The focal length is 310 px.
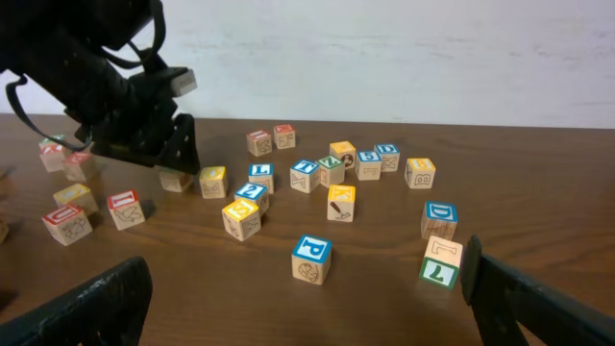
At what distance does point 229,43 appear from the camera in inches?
22.02

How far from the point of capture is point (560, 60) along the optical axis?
52.7cm

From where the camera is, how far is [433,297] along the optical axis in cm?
27.7

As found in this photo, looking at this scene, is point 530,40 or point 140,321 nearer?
point 140,321

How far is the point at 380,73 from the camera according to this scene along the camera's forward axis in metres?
0.564

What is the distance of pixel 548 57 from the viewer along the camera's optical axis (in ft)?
1.729

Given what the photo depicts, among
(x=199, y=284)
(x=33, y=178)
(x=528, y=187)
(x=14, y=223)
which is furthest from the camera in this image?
(x=33, y=178)

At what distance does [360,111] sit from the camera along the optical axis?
1.982 feet

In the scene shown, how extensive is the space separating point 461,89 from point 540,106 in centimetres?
15.2

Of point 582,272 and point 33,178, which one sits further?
point 33,178

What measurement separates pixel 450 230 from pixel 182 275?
273mm

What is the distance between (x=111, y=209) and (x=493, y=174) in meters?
0.500

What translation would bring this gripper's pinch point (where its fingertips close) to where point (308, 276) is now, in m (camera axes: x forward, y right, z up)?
(0.192, 0.004, -0.061)

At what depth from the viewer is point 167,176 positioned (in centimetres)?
40.9

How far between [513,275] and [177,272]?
29.6 cm

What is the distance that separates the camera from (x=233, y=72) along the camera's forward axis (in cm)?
58.6

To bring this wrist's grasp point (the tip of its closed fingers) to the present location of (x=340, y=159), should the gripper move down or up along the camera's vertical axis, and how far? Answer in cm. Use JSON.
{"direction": "up", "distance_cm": 5.3}

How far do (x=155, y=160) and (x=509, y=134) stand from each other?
1.927 feet

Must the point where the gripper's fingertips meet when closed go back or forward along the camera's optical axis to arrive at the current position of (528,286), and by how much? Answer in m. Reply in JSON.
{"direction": "back", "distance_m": 0.023}

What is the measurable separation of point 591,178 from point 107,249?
2.086 feet

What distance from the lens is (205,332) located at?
0.252m

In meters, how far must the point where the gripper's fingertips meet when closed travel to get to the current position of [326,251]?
0.192

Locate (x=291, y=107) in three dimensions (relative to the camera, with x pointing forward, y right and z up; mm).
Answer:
(612, -25, 127)

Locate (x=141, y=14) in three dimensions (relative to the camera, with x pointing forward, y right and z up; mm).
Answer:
(288, -152, 146)

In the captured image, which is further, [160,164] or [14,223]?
[14,223]

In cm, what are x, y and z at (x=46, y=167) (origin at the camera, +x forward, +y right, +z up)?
(45.9, -38.4, 0.6)

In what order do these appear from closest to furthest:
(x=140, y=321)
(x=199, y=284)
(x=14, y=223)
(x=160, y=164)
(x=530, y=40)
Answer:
(x=140, y=321) → (x=199, y=284) → (x=160, y=164) → (x=14, y=223) → (x=530, y=40)
